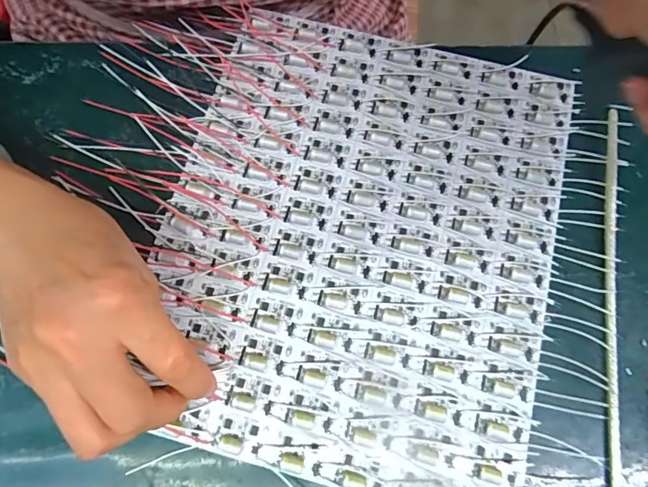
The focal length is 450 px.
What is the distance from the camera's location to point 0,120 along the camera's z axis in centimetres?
31.5

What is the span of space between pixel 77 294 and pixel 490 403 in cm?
21.9

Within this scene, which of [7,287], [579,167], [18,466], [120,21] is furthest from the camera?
[120,21]

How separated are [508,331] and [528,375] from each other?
1.03 inches

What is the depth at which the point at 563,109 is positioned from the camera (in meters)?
0.304

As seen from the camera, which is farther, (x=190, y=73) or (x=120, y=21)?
(x=120, y=21)

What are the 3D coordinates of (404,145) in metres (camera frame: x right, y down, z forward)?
(0.055, -0.067, 0.300)

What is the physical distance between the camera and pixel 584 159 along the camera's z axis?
0.290 m

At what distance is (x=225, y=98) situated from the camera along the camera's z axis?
307 millimetres

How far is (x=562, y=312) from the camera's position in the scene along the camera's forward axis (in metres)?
0.267

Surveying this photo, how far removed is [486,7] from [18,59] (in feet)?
4.057

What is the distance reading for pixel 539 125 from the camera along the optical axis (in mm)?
299

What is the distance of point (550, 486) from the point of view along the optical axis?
24.5 cm

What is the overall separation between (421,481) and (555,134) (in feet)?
0.772

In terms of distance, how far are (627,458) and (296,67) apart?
31.9cm

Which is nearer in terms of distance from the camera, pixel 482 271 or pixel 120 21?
pixel 482 271

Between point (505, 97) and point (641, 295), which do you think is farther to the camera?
point (505, 97)

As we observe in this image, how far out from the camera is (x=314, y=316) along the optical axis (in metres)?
0.273

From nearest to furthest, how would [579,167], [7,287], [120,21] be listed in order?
[7,287]
[579,167]
[120,21]

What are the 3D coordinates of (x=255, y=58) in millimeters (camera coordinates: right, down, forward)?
(-49, -133, 320)

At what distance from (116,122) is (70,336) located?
0.574ft

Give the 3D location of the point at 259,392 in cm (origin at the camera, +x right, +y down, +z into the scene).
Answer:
(-3.6, 8.5, 26.4)

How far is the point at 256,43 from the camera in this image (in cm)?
31.6
